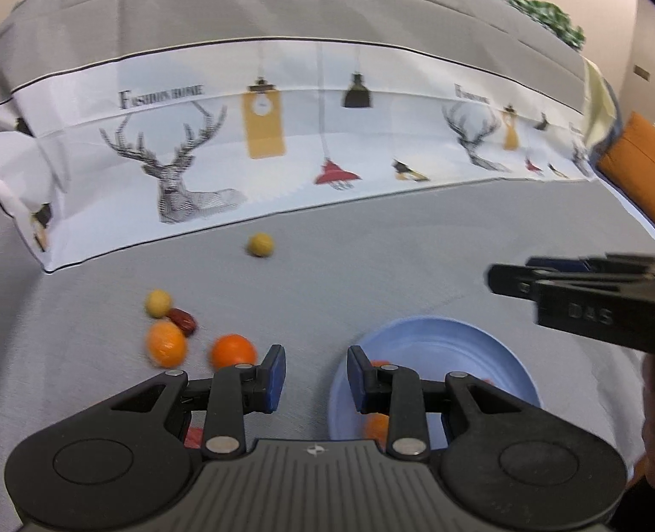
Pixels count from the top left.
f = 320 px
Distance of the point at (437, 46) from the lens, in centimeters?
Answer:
Around 49.4 centimeters
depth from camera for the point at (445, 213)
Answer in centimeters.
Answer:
Around 47.1 centimeters
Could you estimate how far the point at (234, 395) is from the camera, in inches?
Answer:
Around 3.2 inches
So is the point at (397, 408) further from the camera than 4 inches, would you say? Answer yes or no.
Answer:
No
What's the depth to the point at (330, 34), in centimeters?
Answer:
Around 42.3 centimeters
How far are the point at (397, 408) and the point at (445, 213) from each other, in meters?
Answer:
Around 0.446 meters
